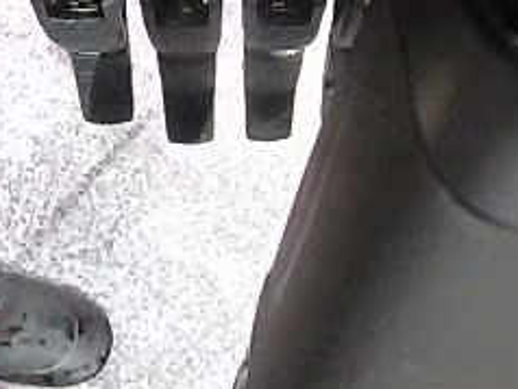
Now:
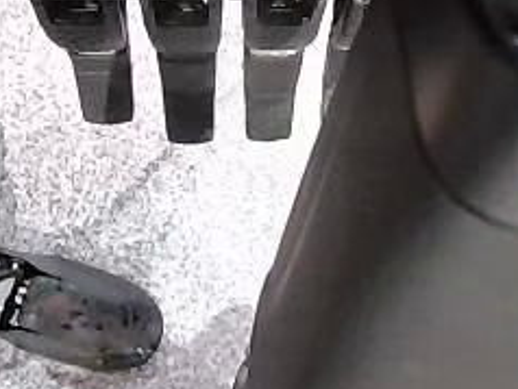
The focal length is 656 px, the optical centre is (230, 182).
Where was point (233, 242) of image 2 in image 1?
[184, 245]
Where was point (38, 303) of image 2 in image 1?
out of view
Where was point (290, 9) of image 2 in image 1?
on the gripper
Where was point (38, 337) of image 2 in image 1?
out of view
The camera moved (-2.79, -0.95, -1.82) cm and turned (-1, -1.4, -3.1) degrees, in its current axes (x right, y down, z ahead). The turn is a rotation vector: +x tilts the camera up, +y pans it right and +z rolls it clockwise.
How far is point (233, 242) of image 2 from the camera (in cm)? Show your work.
Match in image 1: (184, 245)
Lens distortion: small
Without the rotation = (184, 245) rotated by (1, 1.4, 3.1) degrees = (197, 231)
Shift in x = 197 − 233 = -36 px
Pixels from centre = 197 − 230 = -33 px
Depth = (focal length × move right − pixels from centre × move ahead) / shift = (656 × (-2.79) − (-33) × (-1.82)) / (-36) = (-1830.24 − 60.06) / (-36) = -1890.3 / (-36) = 52.5 cm
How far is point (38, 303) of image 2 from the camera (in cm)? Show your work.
Match in image 1: out of view, so can't triangulate
Depth ≈ 44.0 cm
